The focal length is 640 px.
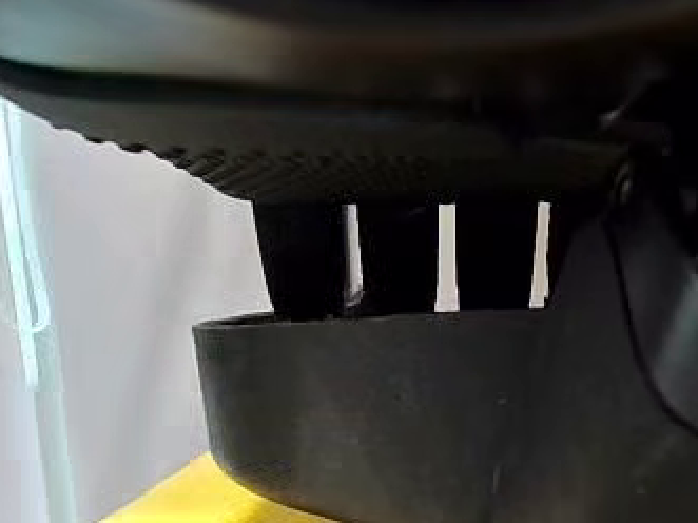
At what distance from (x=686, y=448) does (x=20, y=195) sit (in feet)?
3.177

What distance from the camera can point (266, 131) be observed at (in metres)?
0.066

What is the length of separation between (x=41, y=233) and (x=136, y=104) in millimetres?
920

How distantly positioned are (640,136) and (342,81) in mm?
30

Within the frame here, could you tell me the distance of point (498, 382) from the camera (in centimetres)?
7.9

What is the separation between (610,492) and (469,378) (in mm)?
23

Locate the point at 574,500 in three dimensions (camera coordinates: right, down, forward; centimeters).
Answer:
(2.6, 2.8, 6.8)

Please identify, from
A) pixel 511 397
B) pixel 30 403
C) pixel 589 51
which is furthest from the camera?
pixel 30 403

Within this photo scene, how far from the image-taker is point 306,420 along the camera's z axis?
0.092 m

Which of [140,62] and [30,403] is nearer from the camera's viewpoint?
[140,62]

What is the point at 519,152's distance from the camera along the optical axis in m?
0.065

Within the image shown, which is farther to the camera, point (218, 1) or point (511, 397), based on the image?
point (511, 397)

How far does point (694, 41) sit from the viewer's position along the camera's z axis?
1.98 inches

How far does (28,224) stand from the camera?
911 mm

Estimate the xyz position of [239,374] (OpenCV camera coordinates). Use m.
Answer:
(-0.016, 0.017, 0.098)

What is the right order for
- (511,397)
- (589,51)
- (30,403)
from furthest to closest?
(30,403) → (511,397) → (589,51)

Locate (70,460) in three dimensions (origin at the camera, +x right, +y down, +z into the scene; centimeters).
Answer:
(-38.4, 28.2, 93.8)

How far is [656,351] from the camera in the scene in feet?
0.191

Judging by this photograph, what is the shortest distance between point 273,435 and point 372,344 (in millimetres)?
24

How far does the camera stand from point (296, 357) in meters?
0.091

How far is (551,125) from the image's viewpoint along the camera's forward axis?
6.0 cm

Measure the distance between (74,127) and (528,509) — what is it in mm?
66

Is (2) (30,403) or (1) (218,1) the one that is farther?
(2) (30,403)
